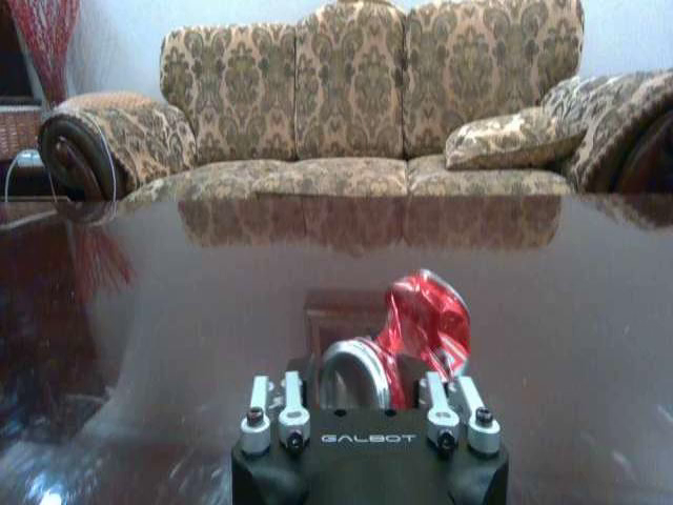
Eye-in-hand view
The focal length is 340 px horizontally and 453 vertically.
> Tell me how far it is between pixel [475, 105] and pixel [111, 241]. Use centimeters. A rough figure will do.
They're about 146 cm apart.
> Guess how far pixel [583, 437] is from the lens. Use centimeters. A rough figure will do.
21 cm or so.
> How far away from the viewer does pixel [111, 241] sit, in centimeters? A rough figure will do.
I'd estimate 60 cm.
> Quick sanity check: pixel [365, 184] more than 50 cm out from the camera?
yes
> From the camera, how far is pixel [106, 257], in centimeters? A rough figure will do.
53 cm.
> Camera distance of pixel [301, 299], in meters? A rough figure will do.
Somewhere near 0.38 m.
